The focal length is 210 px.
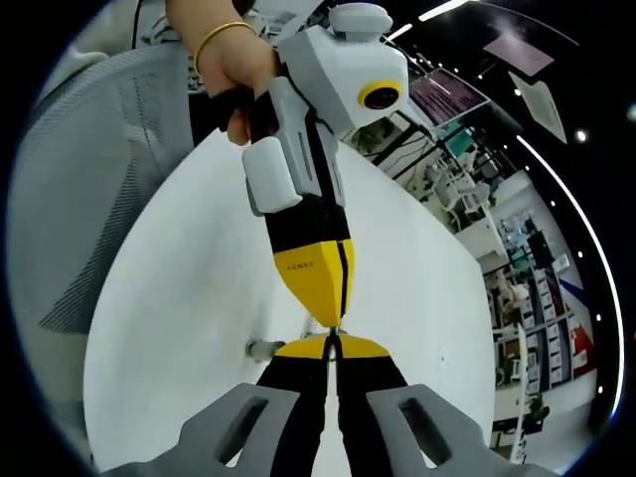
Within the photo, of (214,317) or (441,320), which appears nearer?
(214,317)

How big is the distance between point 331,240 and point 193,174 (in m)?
0.24

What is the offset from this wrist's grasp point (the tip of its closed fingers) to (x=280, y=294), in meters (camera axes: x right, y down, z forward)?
(-0.060, -0.001, 0.110)

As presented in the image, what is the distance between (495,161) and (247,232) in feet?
21.85

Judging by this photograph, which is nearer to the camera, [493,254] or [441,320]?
[441,320]

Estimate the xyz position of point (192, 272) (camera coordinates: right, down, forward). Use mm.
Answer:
(-141, 31, 183)

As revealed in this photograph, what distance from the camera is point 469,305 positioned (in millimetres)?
580

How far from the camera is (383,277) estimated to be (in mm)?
358

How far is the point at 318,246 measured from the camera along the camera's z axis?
0.300ft

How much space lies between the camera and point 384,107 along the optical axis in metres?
0.11

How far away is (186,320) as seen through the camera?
0.16 meters

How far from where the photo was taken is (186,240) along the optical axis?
0.19m

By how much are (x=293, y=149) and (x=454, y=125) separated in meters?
2.00

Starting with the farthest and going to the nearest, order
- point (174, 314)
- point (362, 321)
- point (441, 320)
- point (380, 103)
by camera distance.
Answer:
point (441, 320) > point (362, 321) > point (174, 314) > point (380, 103)

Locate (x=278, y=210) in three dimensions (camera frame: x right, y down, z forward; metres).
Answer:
(-0.022, -0.014, 0.089)

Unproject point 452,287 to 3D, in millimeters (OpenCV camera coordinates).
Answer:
(369, 133, 538)

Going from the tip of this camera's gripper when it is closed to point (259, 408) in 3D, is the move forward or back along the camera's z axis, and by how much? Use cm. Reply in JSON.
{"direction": "back", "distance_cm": 7.7}

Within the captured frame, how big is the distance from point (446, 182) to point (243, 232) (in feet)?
8.74

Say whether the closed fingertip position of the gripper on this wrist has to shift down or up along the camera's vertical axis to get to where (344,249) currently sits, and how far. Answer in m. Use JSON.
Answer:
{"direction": "up", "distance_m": 0.058}

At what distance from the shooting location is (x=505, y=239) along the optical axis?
3.30 metres

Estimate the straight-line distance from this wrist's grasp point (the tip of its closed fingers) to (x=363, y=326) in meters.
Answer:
0.18

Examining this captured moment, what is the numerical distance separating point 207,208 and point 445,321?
53.9cm

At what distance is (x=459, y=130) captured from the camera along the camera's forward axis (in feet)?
4.46

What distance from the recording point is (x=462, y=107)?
1.446 feet

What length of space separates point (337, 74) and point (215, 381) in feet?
0.84

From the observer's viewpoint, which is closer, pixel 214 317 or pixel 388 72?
pixel 388 72

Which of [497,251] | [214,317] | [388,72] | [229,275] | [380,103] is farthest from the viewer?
[497,251]
